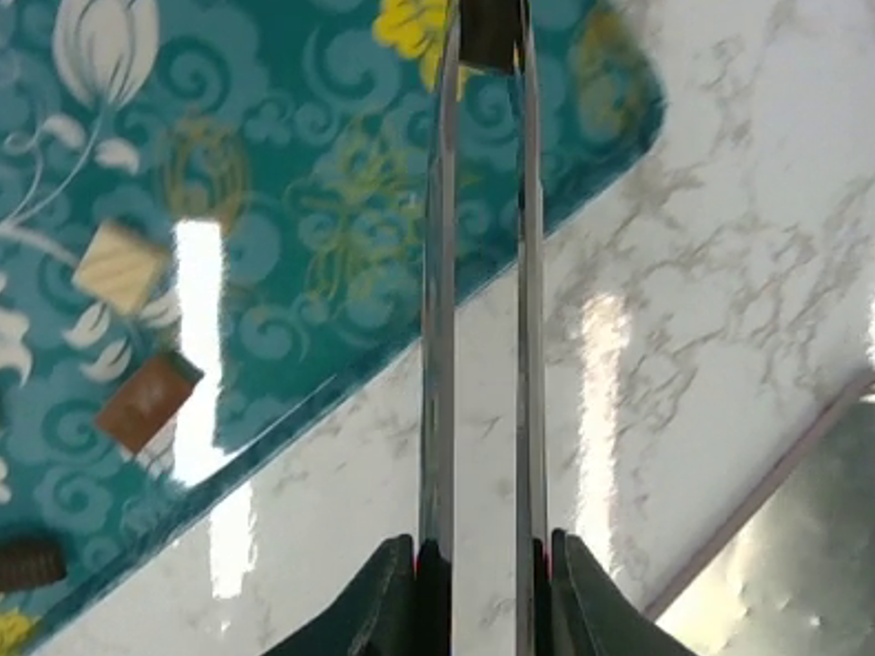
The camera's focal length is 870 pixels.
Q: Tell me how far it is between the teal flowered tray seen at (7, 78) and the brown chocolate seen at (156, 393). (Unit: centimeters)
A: Around 12.1 centimetres.
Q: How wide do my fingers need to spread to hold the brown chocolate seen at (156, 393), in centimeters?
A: Around 2.0 centimetres.
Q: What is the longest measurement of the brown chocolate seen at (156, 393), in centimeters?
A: Around 3.8 centimetres.
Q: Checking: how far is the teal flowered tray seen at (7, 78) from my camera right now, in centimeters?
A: Around 30.4 centimetres.
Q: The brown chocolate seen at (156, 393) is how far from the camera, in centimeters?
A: Around 32.7 centimetres.
